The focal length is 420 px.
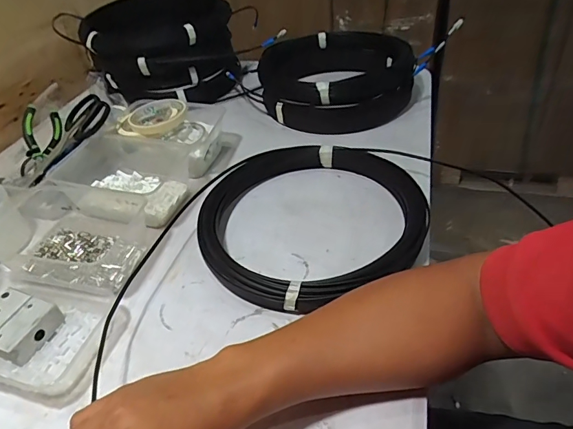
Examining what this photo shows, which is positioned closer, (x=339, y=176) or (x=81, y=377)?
(x=81, y=377)

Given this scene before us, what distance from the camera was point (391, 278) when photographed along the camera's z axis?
15.32 inches

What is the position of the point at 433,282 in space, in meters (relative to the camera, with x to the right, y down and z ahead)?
(0.131, 0.060, 0.373)

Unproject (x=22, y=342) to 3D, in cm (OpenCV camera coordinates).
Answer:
(-26.5, 12.9, 42.2)

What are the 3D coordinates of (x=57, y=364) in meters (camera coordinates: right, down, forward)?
(-0.237, 0.155, 0.433)

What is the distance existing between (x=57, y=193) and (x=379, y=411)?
47.9cm

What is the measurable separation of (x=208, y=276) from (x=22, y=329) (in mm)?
196

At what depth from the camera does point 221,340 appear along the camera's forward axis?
436 millimetres

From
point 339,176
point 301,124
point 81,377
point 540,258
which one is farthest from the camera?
point 301,124

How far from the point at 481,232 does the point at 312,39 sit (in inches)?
39.51

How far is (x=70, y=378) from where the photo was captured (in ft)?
1.351

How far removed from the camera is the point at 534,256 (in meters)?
0.327

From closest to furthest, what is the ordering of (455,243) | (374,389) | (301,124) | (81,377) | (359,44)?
(374,389)
(81,377)
(301,124)
(359,44)
(455,243)

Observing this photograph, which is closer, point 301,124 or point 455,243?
point 301,124

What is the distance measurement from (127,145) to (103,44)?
22.2 centimetres

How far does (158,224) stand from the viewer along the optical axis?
0.572m

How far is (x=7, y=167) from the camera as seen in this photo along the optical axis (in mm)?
638

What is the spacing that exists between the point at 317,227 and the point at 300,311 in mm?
136

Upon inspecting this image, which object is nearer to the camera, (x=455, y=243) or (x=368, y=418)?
(x=368, y=418)

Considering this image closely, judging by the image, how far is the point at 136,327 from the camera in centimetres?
45.9

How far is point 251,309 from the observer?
0.462 m

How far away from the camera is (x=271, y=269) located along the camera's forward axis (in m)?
0.501

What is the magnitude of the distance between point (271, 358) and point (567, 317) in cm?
21.5
